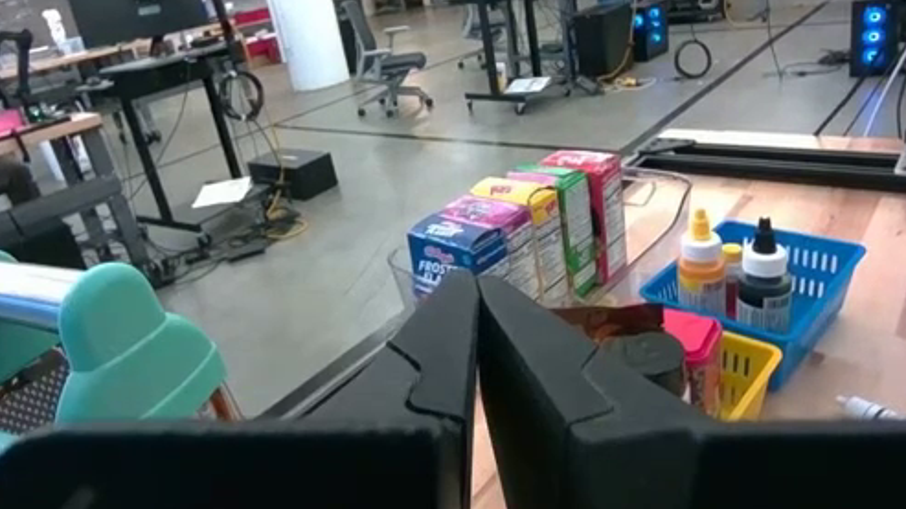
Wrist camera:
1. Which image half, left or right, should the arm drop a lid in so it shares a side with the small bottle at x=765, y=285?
Right.
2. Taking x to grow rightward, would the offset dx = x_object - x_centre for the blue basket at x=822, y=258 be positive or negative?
Positive.
